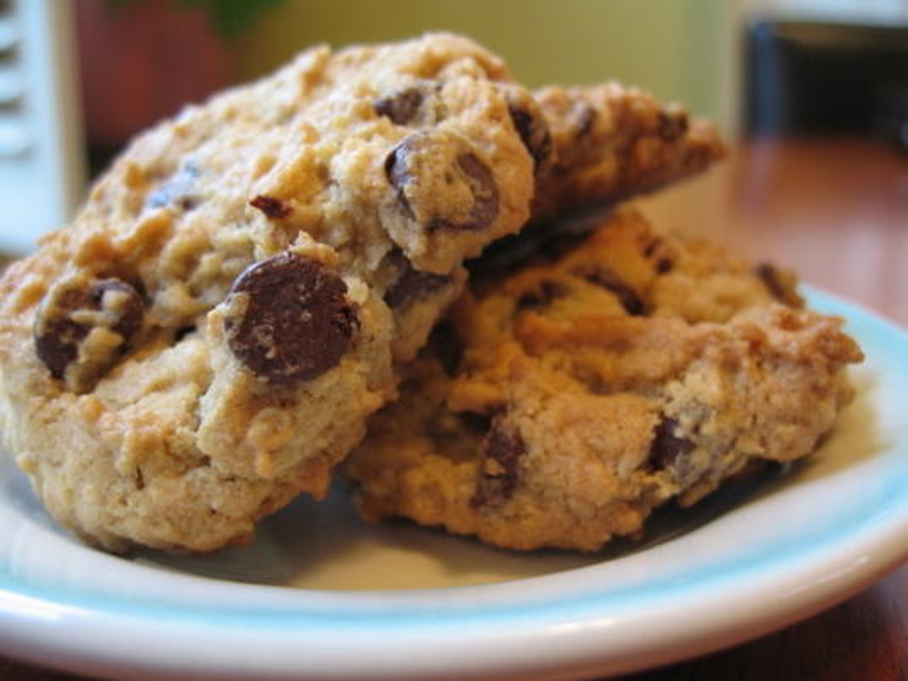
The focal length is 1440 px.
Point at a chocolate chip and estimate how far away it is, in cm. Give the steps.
Position in the image: (289, 319)
Endpoints: (262, 378), (315, 261)
Apparent size = √((315 − 262)² + (378 − 261)²) = 128 px
Actual size ≈ 1.4 cm
Distance = focal length × actual size ÷ apparent size = 1440 × 1.4 ÷ 128 = 15.7 cm
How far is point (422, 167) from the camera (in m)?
0.16
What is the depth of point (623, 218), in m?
0.20
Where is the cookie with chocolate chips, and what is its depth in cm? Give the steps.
Position in the image: (601, 394)
Endpoints: (346, 470), (835, 322)
Apparent size = √((835 − 346)² + (470 − 322)²) = 511 px
Actual size ≈ 6.1 cm
Distance = focal length × actual size ÷ apparent size = 1440 × 6.1 ÷ 511 = 17.2 cm
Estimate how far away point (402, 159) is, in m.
0.16
